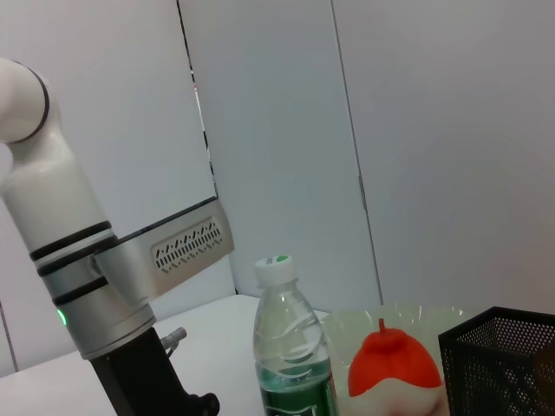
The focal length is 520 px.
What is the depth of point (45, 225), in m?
0.372
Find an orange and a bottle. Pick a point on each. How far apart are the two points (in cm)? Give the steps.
Orange: pixel (392, 365), depth ≈ 48.3 cm
Bottle: pixel (290, 351), depth ≈ 40.0 cm
Gap in the image plane ≈ 10.0 cm
Depth gap = 48.3 − 40.0 = 8.3 cm
Distance = √(gap in the image plane² + depth gap²) = √(10.0² + 8.3²) = 13.0 cm
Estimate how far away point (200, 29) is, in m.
0.931
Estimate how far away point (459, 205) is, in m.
0.590
